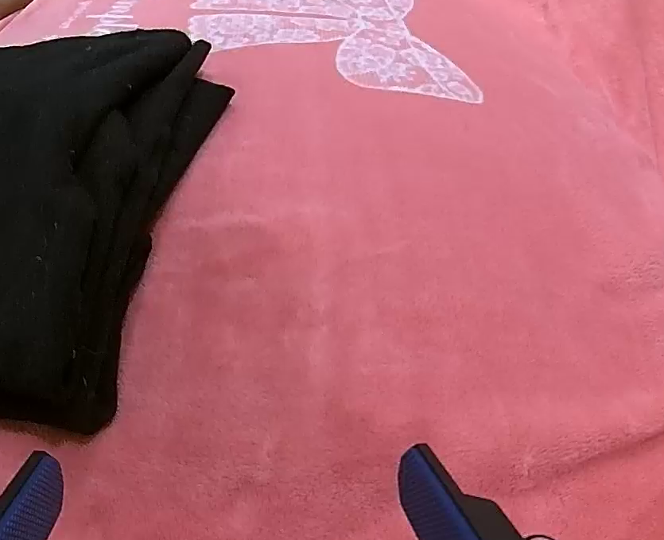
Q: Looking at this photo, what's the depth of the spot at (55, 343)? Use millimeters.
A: 141 mm.
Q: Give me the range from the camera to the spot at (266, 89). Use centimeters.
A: 29.0 cm.
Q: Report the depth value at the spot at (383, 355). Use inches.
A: 7.6 in.
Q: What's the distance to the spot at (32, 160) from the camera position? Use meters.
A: 0.175 m.
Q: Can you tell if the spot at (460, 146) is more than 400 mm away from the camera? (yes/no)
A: No.
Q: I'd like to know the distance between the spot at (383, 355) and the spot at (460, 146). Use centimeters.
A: 14.9 cm.
